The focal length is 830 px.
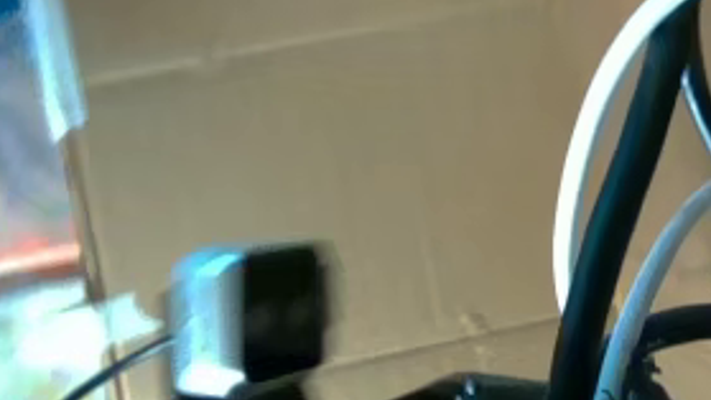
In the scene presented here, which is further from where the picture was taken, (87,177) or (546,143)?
(87,177)

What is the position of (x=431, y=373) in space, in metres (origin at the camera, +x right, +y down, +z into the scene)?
(0.092, 0.201, 0.974)

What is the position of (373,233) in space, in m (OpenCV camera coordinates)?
(0.025, 0.038, 0.985)

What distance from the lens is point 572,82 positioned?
3.146 feet

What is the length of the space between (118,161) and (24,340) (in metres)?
0.227

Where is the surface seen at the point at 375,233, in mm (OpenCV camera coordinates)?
(28, 38, 985)

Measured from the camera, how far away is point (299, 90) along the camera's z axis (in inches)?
39.37

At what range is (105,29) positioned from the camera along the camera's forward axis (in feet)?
3.397

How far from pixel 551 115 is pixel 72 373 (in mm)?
624

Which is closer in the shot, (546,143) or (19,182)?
(546,143)

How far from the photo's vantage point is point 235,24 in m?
1.012

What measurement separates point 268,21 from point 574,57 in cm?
36.3

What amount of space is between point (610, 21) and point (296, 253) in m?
0.536

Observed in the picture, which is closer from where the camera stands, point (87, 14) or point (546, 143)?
point (546, 143)

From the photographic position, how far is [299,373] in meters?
0.273

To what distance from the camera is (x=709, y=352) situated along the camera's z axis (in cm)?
62.2

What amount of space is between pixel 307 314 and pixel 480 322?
28.26 inches

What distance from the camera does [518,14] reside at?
38.18 inches

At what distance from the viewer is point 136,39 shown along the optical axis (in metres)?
1.029

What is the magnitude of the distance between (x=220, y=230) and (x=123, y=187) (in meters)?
0.122

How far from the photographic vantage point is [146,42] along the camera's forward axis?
1.027 metres
